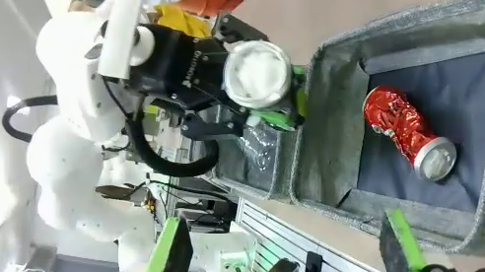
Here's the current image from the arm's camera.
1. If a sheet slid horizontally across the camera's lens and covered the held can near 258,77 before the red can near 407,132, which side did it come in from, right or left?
Left
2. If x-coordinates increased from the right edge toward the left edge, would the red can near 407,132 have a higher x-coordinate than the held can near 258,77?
No
